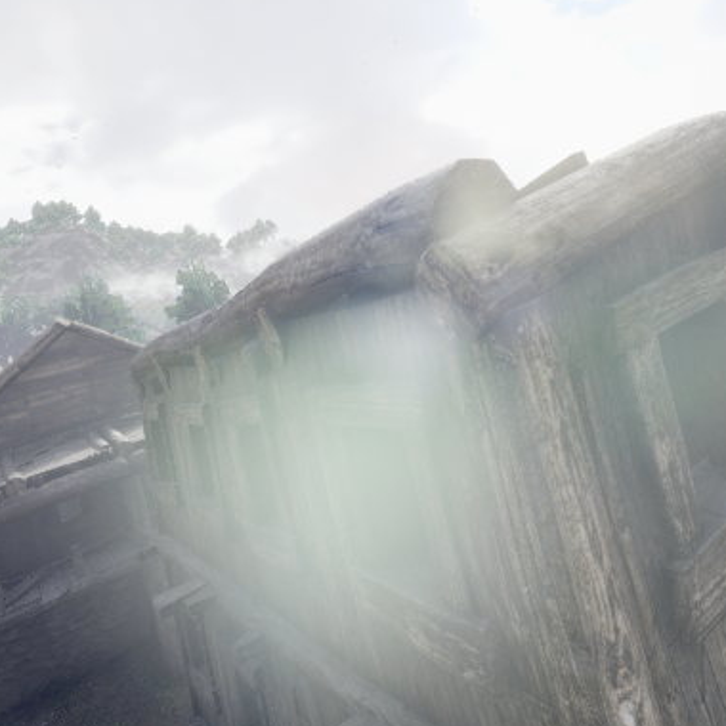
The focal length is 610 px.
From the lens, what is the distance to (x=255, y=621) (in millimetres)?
6351

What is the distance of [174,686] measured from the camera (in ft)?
53.9

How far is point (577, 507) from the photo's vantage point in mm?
2442

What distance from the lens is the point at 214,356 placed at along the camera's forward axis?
627cm

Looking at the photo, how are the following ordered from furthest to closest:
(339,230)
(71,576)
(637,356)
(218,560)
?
(71,576), (218,560), (339,230), (637,356)

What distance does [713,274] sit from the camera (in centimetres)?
299

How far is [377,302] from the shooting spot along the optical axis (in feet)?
10.6

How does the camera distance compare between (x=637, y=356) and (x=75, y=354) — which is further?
(x=75, y=354)

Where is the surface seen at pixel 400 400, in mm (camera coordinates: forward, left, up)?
(3007, -196, -164)

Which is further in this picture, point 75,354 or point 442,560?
point 75,354

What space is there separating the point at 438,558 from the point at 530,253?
1.59m

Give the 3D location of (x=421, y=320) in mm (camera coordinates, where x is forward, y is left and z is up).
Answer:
(2880, -286, 214)

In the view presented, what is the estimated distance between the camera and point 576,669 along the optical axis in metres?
2.49

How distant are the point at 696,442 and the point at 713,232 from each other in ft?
11.4

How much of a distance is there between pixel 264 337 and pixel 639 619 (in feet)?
9.84

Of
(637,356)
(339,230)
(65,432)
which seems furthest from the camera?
(65,432)

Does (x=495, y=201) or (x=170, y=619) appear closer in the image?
(x=495, y=201)

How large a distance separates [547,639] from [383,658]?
73.6 inches

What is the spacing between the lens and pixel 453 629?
311cm

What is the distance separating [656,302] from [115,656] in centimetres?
1890

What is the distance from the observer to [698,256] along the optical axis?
3094 mm

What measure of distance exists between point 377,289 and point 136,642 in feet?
59.5

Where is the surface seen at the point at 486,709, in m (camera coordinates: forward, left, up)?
(3.24, -0.64, -1.69)
